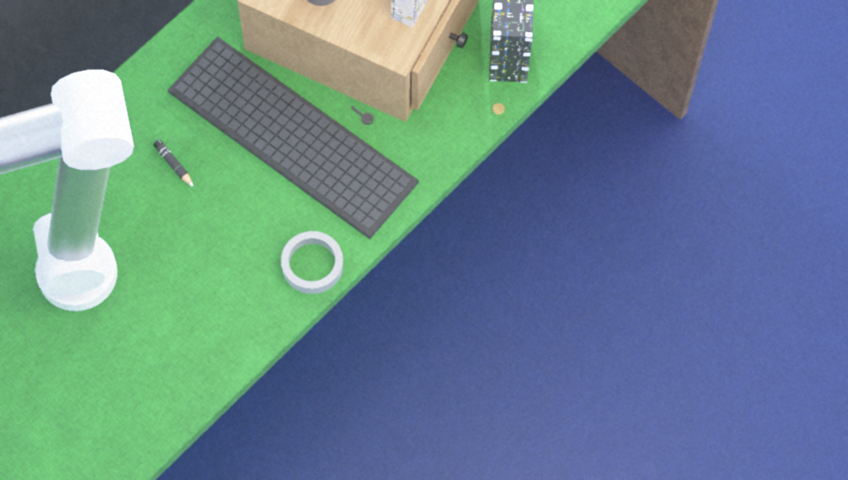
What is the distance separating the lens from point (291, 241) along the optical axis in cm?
339.9

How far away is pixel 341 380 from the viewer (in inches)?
165.29

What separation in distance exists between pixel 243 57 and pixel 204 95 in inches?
3.80

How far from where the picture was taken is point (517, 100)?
352.8 centimetres

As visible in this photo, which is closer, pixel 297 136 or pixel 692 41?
pixel 297 136

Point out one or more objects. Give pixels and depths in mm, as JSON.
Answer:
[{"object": "marker", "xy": [172, 161], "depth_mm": 3461}]

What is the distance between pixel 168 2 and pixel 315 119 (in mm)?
775

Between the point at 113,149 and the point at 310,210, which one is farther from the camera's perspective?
the point at 310,210

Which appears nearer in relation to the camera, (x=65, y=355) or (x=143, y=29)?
(x=65, y=355)

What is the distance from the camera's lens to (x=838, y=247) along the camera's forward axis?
4.320m

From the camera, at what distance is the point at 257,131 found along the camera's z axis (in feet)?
11.425

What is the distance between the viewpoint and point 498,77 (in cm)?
352.8

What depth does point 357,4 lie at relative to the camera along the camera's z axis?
11.176ft

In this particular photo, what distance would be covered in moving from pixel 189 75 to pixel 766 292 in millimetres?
1385

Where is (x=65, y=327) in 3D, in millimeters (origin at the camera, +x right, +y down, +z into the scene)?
(-575, 140, 3364)

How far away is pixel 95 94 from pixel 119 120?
0.048 metres

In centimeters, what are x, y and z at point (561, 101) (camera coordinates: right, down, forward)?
(29.1, -29.3, 444.3)

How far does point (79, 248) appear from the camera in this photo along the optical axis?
3214 mm
